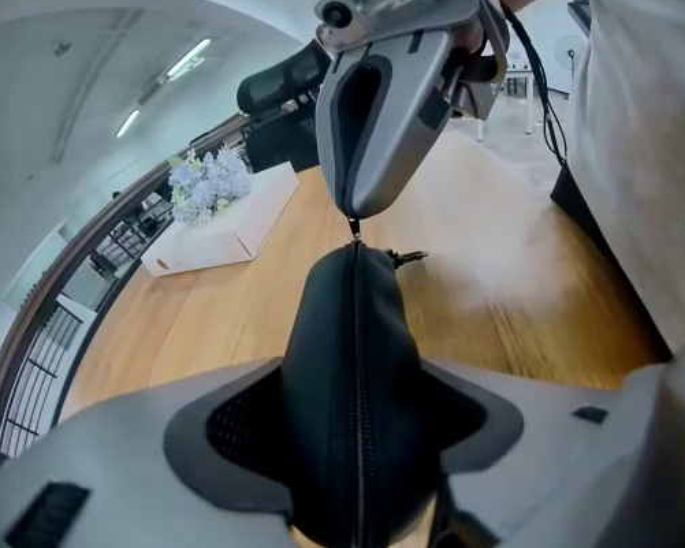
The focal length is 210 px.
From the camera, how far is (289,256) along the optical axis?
0.268 metres

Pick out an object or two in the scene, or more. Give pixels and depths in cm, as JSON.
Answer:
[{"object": "dark zipper", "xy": [358, 320], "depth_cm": 10.0}, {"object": "small metal clasp", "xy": [410, 260], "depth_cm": 19.5}]

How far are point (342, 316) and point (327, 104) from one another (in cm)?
12.7

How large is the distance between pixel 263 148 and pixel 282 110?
0.517 ft

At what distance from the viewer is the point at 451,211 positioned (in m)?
0.223

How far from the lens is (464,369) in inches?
3.44

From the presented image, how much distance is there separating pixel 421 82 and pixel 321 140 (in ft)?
0.227

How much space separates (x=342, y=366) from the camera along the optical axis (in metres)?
0.083

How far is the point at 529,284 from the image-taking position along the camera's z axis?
13.6cm

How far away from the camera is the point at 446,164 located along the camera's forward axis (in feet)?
0.990

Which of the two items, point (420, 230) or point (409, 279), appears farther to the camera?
point (420, 230)

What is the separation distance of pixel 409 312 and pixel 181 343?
27.8 cm

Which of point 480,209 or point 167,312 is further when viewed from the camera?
point 167,312

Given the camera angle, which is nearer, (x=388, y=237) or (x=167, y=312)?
(x=388, y=237)

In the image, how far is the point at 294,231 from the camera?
0.997 ft

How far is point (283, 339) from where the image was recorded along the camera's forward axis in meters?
0.187

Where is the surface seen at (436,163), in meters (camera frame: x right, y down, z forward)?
(0.166, -0.193, 0.313)

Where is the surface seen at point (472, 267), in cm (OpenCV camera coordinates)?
(11.7, -0.5, 16.8)
